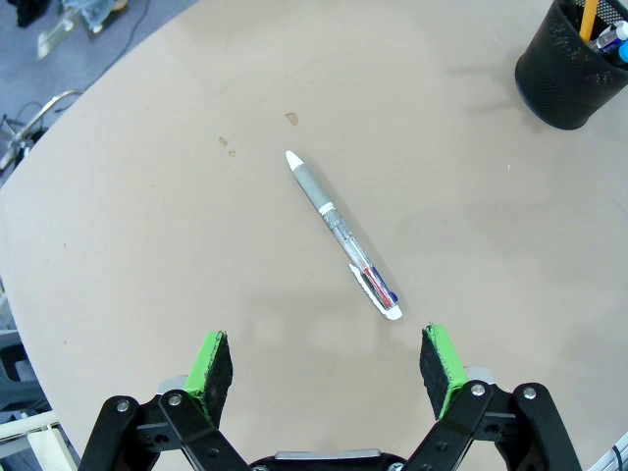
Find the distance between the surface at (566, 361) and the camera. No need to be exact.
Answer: 8 inches.
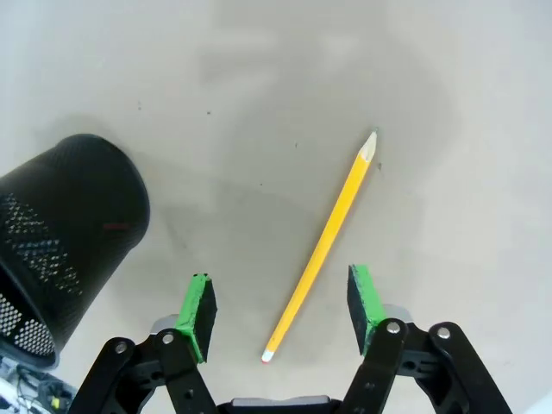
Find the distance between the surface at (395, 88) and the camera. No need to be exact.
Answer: 5 inches.
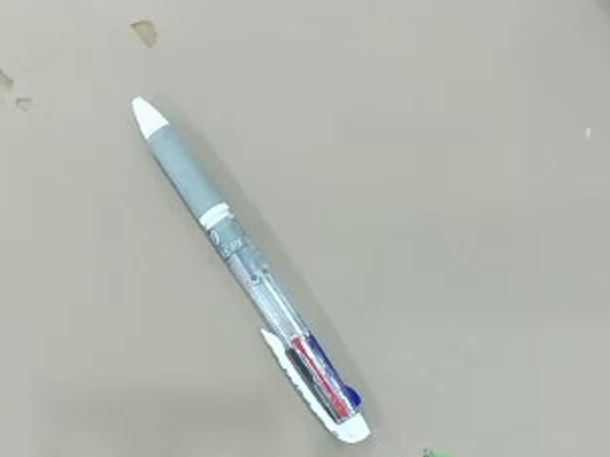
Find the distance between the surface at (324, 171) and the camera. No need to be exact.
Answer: 10 inches.
